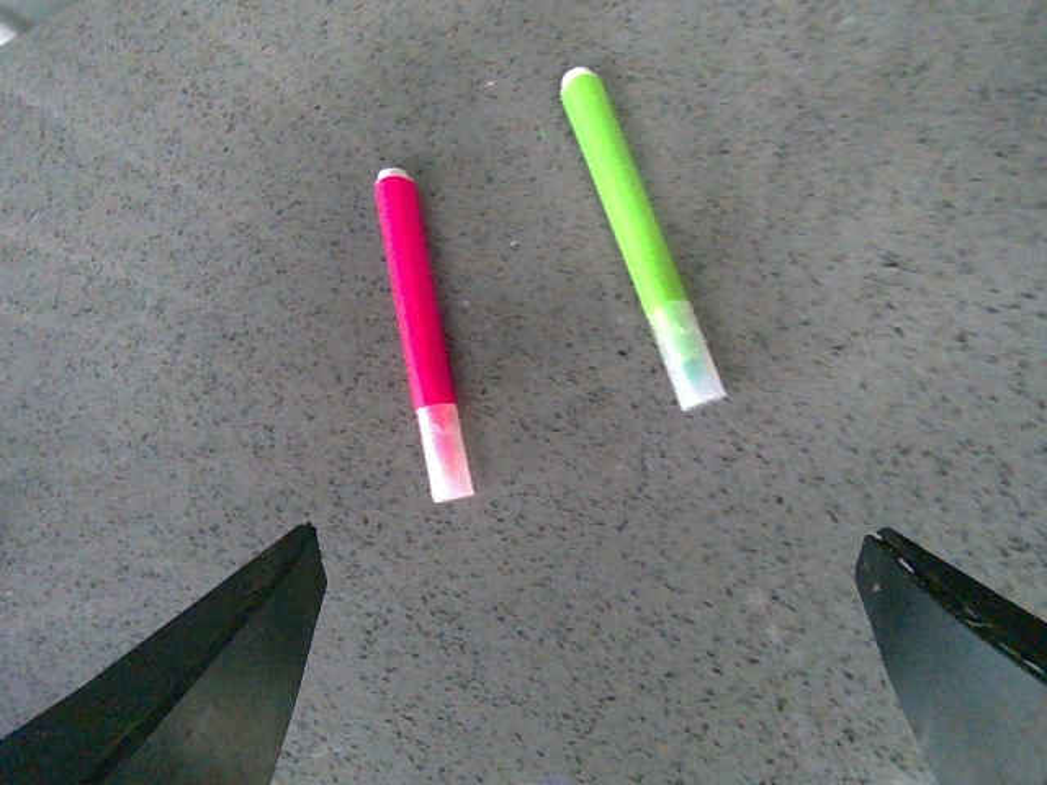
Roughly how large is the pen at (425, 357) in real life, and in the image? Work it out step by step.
Physical size ≈ 12.9 cm
Edges: (391, 169), (452, 499)
Apparent size = √((452 − 391)² + (499 − 169)²) = 336 px
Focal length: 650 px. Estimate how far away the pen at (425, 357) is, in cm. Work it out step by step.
Depth = focal length × physical size ÷ apparent size = 650 × 12.9 ÷ 336 = 25.0 cm
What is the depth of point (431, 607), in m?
0.244
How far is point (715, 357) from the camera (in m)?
0.222
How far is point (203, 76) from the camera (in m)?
0.301
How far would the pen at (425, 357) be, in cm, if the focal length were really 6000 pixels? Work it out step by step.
Depth = focal length × physical size ÷ apparent size = 6000 × 12.9 ÷ 336 = 230.4 cm
